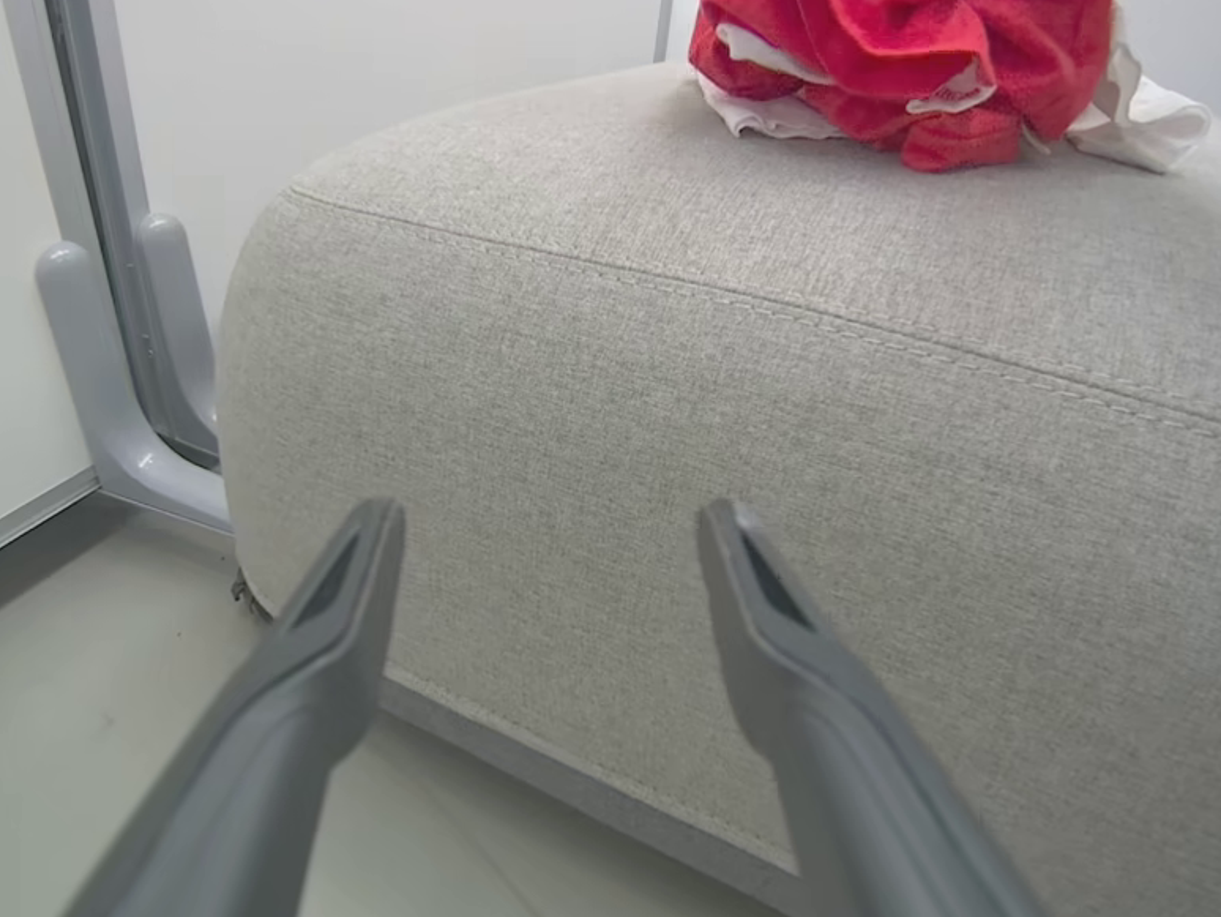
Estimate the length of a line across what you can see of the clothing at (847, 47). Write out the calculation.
Actual size ≈ 15.1 cm
Edge pixels: (690, 47), (1111, 47)
Size in the image = 1111 − 690 = 421 px
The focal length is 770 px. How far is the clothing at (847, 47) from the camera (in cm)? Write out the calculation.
Distance from the camera = focal length × actual size ÷ size in the image = 770 × 15.1 ÷ 421 = 27.6 cm
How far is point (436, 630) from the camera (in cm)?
35.0
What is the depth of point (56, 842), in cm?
41.7
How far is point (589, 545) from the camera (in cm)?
28.6
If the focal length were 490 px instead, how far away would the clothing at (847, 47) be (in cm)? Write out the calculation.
Distance from the camera = focal length × actual size ÷ size in the image = 490 × 15.1 ÷ 421 = 17.6 cm
